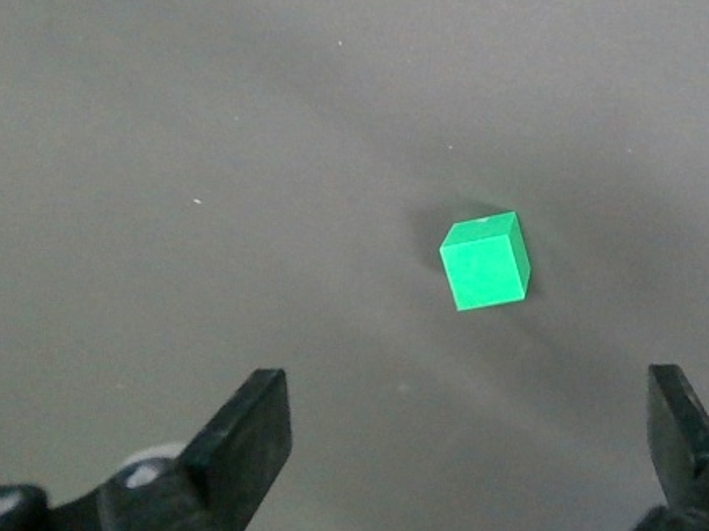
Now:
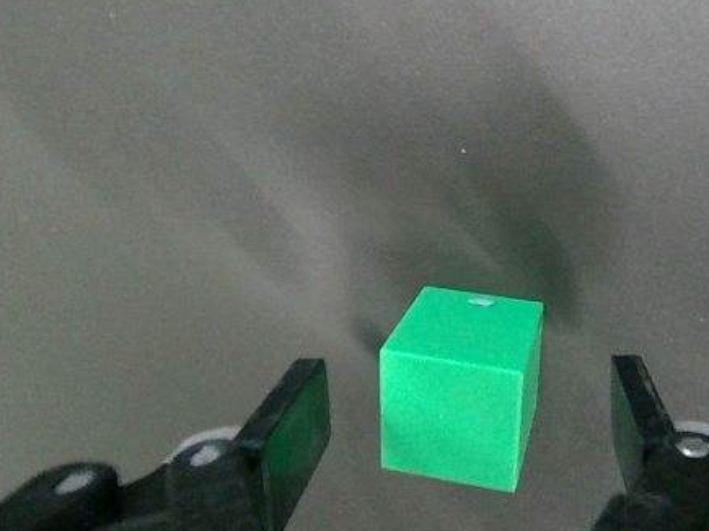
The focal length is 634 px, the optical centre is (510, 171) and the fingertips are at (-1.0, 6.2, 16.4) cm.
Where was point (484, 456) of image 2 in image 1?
[501, 275]
